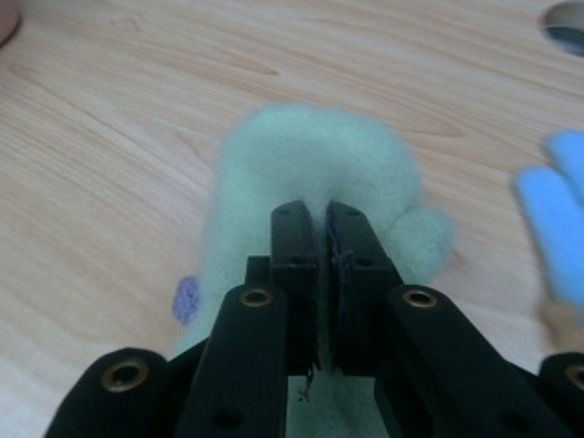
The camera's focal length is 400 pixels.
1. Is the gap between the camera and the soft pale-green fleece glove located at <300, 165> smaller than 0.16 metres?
Yes
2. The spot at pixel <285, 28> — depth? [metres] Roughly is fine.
0.23
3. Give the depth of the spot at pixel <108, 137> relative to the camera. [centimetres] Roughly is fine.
19
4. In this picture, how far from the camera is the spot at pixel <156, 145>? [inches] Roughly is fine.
7
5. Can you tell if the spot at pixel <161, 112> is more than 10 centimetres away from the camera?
Yes
